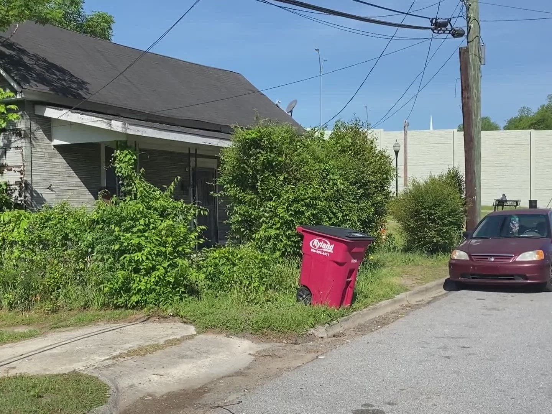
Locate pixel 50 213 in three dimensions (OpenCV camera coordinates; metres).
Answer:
(-3.38, 0.10, 8.82)

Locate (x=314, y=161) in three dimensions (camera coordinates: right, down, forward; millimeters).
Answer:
(691, -815, 10571)

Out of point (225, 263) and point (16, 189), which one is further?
point (16, 189)

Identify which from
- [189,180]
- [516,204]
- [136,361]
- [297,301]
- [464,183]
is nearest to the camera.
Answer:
[136,361]

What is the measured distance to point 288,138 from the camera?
10116 mm

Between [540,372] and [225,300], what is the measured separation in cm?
418

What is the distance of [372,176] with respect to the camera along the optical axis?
12.5 meters

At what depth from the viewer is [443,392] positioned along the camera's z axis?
5313mm

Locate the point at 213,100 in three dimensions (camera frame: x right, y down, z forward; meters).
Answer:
(-1.77, -3.02, 16.83)

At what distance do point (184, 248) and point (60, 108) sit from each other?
16.3ft

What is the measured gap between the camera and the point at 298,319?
7.45m

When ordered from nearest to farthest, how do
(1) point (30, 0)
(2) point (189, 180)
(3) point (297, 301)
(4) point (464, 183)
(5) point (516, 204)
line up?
1. (3) point (297, 301)
2. (1) point (30, 0)
3. (2) point (189, 180)
4. (4) point (464, 183)
5. (5) point (516, 204)

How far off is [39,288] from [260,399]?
4647 mm

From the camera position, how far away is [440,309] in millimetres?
9313

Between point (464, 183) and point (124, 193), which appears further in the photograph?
point (464, 183)

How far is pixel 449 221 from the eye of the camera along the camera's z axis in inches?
565

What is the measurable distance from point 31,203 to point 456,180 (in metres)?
12.2

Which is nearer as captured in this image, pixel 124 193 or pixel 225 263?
pixel 225 263

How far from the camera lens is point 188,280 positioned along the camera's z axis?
858 centimetres

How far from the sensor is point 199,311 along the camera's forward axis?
793 cm

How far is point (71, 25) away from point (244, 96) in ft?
30.9

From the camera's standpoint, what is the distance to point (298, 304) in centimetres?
810

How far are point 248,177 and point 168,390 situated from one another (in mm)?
5079
